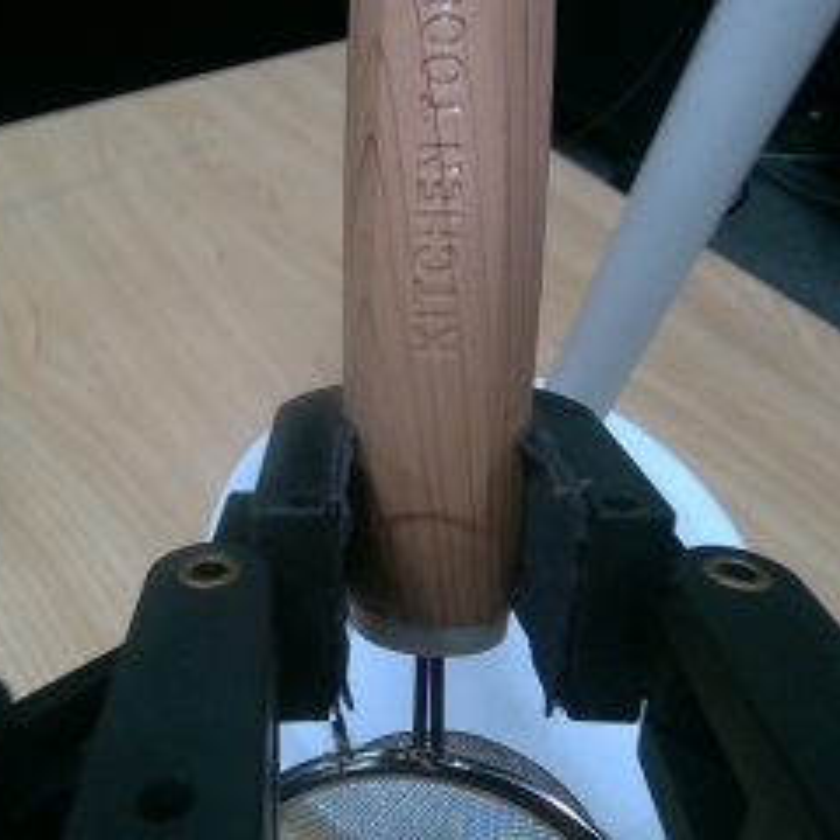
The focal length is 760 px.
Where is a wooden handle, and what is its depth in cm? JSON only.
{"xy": [449, 57], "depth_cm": 8.2}
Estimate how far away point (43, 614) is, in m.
0.27
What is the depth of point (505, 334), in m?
0.09
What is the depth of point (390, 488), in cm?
9.2
